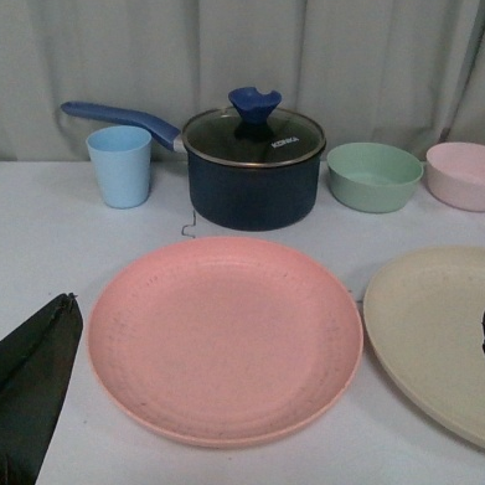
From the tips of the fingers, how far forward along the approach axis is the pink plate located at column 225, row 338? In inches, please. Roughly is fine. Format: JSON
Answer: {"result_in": 9}
